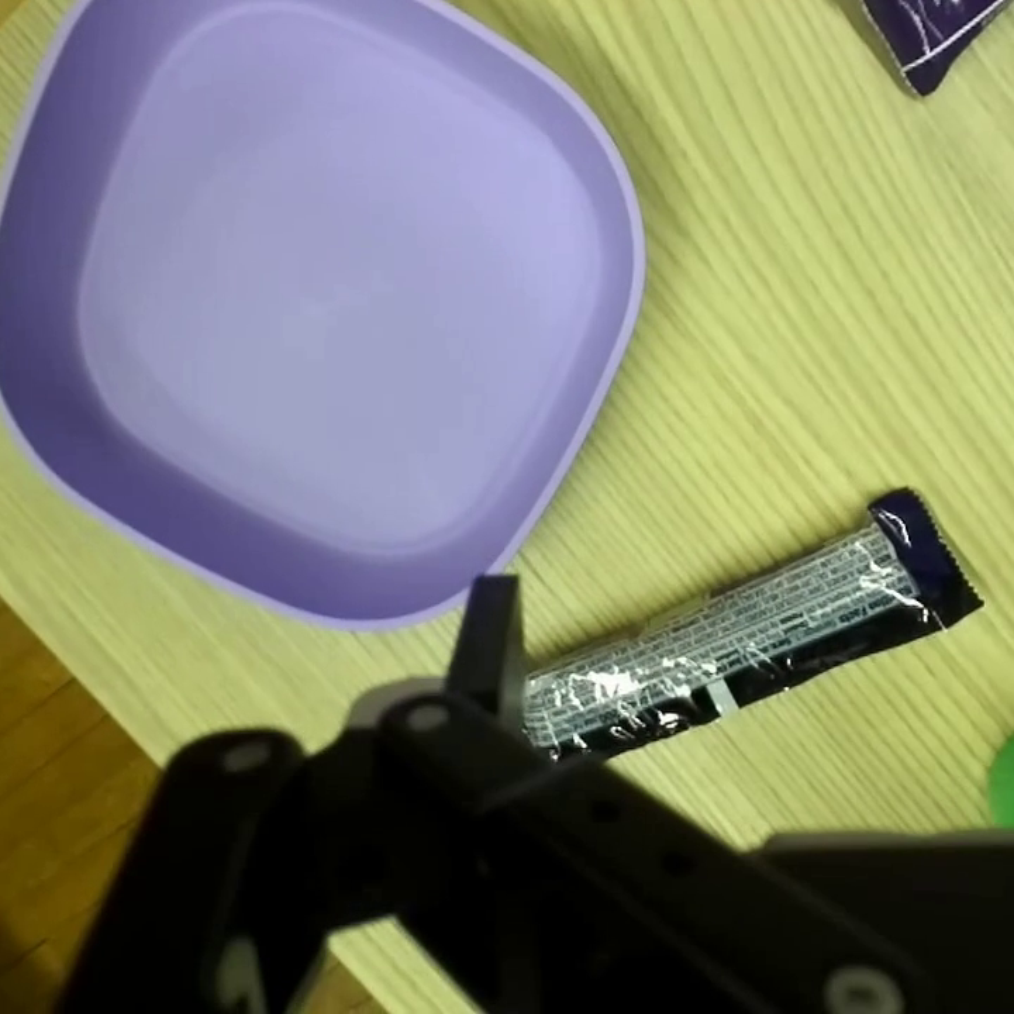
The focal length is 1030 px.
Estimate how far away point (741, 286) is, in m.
0.315
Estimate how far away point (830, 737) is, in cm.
34.8
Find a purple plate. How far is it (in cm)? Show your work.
Location: (344, 309)
Edge pixels: (9, 160), (600, 405)
Span in pixels = √((600 − 9)² + (405 − 160)²) = 640 px
True span ≈ 18.5 cm
Distance = focal length × true span ÷ span in pixels = 1030 × 18.5 ÷ 640 = 29.8 cm
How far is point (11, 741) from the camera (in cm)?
123.7
